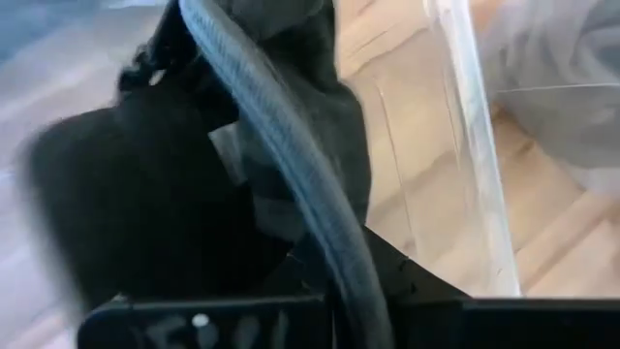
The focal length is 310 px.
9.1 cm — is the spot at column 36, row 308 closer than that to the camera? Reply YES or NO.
NO

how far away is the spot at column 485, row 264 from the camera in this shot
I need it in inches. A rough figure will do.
~12 in

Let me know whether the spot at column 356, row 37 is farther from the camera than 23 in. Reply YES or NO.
NO

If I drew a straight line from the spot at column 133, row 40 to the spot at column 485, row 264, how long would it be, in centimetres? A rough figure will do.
~36 cm

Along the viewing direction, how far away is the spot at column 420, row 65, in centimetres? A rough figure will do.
~27 cm

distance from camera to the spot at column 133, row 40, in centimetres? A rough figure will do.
~21 cm

